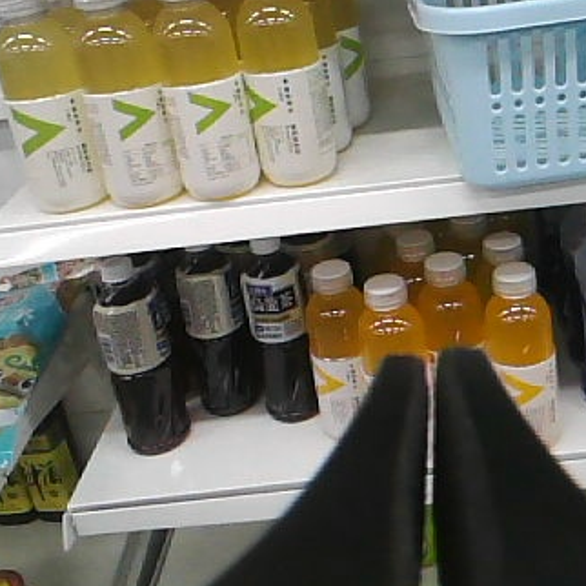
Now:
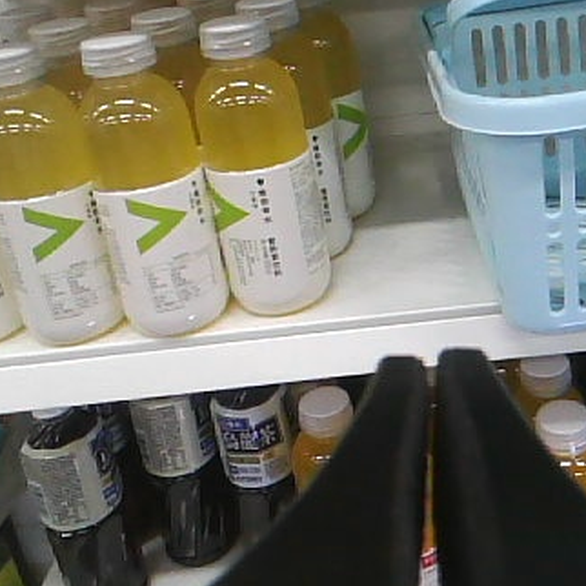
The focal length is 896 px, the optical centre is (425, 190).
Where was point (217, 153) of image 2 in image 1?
[252, 63]
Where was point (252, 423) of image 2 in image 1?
[274, 289]
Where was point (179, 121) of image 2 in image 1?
[225, 36]
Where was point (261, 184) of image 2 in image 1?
[285, 83]
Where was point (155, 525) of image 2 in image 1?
[194, 384]
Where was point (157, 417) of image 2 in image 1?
[199, 288]
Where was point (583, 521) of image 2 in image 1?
on the gripper
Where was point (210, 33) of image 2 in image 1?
out of view
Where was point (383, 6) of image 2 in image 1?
out of view
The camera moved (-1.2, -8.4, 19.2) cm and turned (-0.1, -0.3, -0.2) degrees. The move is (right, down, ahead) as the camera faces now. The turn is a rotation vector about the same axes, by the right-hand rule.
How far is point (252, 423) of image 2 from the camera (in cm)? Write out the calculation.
Same point in image 1: (274, 289)
Lens distortion: small
Corrected for the turn = (274, 289) rotated by (0.1, 0.3, 0.2) degrees = (279, 287)
Parallax in y = 287 - 423 = -136 px
Pixels from centre = 287 - 190 = 97 px
Depth = (focal length * move down - pixels from centre * move ahead) / parallax = (896 * (-8.4) - 97 * 19.2) / (-136) = (-7526.4 - 1862.4) / (-136) = -9388.8 / (-136) = 69.0 cm
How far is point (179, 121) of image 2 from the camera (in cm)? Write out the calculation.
Same point in image 1: (225, 36)
Lens distortion: small
Corrected for the turn = (225, 36) rotated by (0.1, 0.3, 0.2) degrees = (230, 34)
Parallax in y = 34 - 121 = -87 px
Pixels from centre = 34 - 190 = -156 px
Depth = (focal length * move down - pixels from centre * move ahead) / parallax = (896 * (-8.4) - (-156) * 19.2) / (-87) = (-7526.4 - (-2995.2)) / (-87) = -4531.2 / (-87) = 52.1 cm
